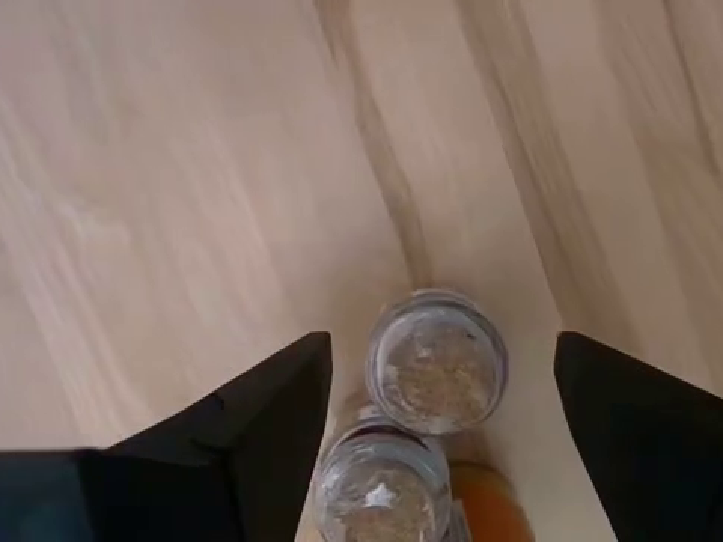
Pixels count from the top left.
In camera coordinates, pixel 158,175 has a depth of 185 millimeters.
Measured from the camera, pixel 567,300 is 176 millimeters away.
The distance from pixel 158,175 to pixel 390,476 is 134 millimeters.
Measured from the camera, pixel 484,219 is 177 millimeters away.
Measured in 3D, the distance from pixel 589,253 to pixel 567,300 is 19 millimeters.
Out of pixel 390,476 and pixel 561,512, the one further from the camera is pixel 561,512.
